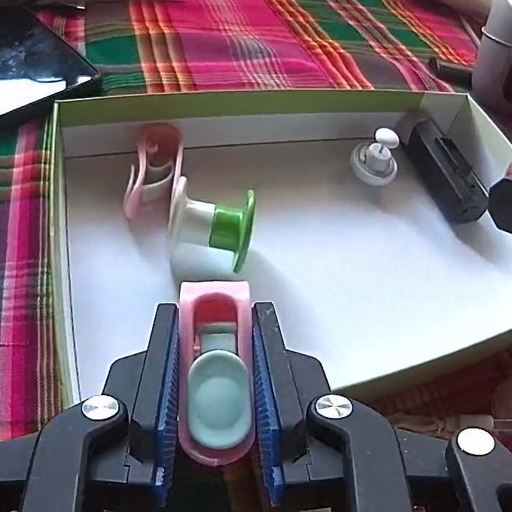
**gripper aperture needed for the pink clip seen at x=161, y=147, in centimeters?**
~2.1 cm.

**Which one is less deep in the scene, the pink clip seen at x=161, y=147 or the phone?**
The pink clip.

